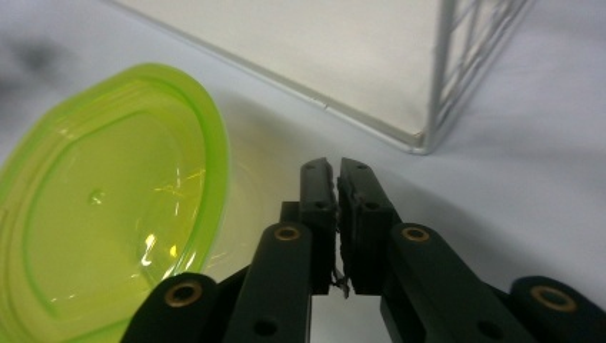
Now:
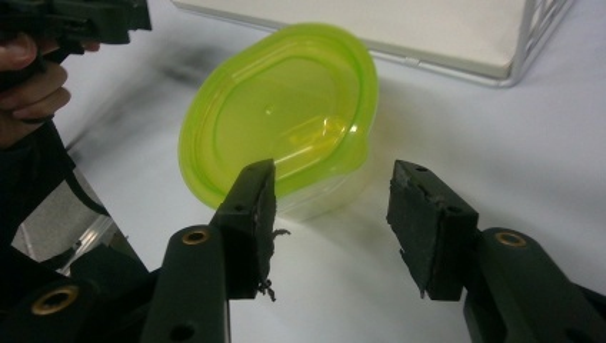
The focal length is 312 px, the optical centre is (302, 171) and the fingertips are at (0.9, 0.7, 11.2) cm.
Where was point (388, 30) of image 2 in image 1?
[290, 60]
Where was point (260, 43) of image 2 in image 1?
[102, 85]
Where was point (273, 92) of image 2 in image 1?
[107, 165]
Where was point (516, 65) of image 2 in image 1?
[428, 134]
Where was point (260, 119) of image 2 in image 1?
[88, 212]
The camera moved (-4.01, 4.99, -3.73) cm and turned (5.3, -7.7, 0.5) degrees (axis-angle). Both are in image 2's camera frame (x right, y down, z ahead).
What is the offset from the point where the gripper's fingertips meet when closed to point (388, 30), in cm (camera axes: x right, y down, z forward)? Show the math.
Same point in image 1: (290, 60)
Lens distortion: small
Corrected for the turn = (290, 60) rotated by (-5.3, 7.7, -0.5) degrees = (331, 91)
Shift in y = 91 - 30 = 61 px
Pixels from centre = 91 - 171 = -80 px
Depth = (focal length * move down - pixels from centre * move ahead) / shift = (312 * 4.99 - (-80) * (-3.73)) / 61 = (1556.88 - 298.4) / 61 = 1258.48 / 61 = 20.6 cm
Right of the camera = (x - centre x) * depth / focal length = (388 - 302) * 20.6 / 312 = 5.7 cm
Down from the camera = (y - centre y) * depth / focal length = (30 - 171) * 20.6 / 312 = -9.3 cm
From the fingertips = (right, down, depth) - fingertips = (5.7, -9.3, 20.6) - (0.9, 0.7, 11.2) = (4.8, -10.0, 9.4) cm
Between the fingers? no
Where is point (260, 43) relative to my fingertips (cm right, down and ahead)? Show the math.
Same point in image 1: (102, 85)
Lens distortion: small
Corrected for the turn = (102, 85) rotated by (-5.3, 7.7, -0.5) degrees = (159, 122)
Shift in x = 159 - 260 = -101 px
Pixels from centre = 159 - 302 = -143 px
Depth = (focal length * move right - pixels from centre * move ahead) / shift = (312 * (-4.01) - (-143) * (-3.73)) / (-101) = (-1251.12 - 533.39) / (-101) = -1784.51 / (-101) = 17.7 cm
Right of the camera = (x - centre x) * depth / focal length = (260 - 302) * 17.7 / 312 = -2.4 cm
Down from the camera = (y - centre y) * depth / focal length = (43 - 171) * 17.7 / 312 = -7.3 cm
From the fingertips = (right, down, depth) - fingertips = (-2.4, -7.3, 17.7) - (0.9, 0.7, 11.2) = (-3.3, -8.0, 6.5) cm
Between the fingers? no
